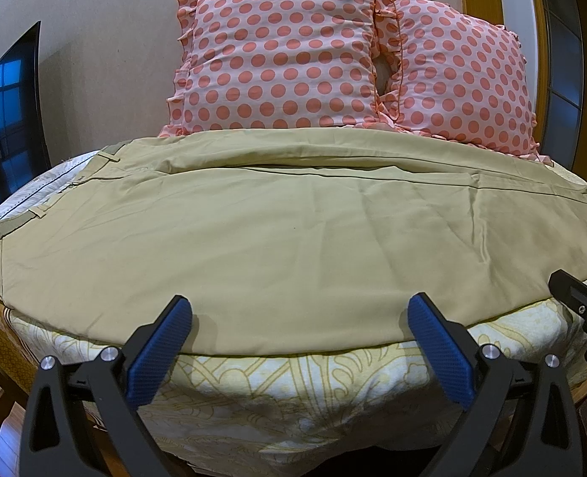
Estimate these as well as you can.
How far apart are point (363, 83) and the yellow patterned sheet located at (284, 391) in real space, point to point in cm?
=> 53.5 centimetres
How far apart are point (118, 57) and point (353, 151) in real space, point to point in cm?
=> 73.4 centimetres
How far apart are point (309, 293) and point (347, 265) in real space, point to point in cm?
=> 3.0 centimetres
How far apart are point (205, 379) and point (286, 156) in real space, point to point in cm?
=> 23.7 centimetres
